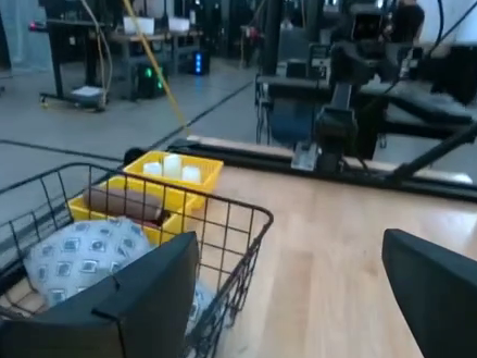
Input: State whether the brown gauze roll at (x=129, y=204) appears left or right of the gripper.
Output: left
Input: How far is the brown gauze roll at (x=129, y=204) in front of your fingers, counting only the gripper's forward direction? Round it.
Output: 0.37 m
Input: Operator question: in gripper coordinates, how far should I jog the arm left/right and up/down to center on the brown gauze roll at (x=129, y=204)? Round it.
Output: 0.20 m left, then 0.15 m down
